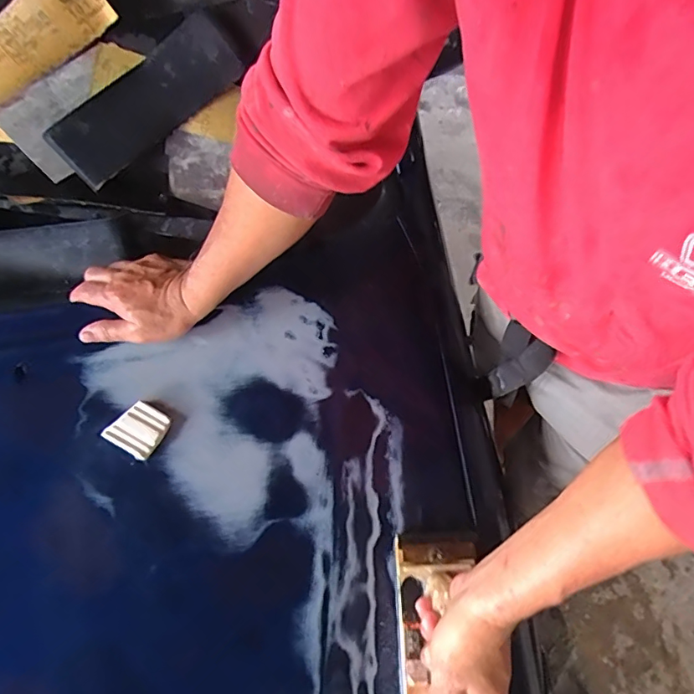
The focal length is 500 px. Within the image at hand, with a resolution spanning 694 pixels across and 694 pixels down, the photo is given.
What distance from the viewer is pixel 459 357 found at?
0.661 metres

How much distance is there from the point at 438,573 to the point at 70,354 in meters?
0.456

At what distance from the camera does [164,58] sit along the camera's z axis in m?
0.589

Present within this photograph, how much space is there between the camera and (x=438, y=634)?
428 mm

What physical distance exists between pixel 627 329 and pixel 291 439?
0.333 m

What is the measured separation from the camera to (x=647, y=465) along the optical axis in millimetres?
338

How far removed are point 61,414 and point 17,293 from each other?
172 millimetres

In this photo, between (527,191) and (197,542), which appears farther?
(197,542)

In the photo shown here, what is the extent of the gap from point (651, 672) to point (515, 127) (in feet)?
6.776

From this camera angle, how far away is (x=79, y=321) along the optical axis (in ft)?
1.778

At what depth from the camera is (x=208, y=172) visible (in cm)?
62.9

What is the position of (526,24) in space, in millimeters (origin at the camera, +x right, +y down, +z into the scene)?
(82, -148, 236)

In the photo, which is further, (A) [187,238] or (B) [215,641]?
(A) [187,238]

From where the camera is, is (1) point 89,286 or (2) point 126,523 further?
(1) point 89,286

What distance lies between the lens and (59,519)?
19.08 inches

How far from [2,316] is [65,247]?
0.108 metres

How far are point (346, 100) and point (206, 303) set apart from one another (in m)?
0.265

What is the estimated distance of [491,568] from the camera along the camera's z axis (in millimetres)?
420

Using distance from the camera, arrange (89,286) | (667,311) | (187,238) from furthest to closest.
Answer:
(187,238) > (89,286) > (667,311)

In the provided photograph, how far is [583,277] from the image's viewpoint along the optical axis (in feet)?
1.107

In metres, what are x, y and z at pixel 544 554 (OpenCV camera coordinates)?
(0.153, 0.162, 0.388)

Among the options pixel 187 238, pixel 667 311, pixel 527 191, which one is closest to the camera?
pixel 527 191

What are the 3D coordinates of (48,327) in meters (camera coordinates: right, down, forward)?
(-0.339, -0.021, 0.555)
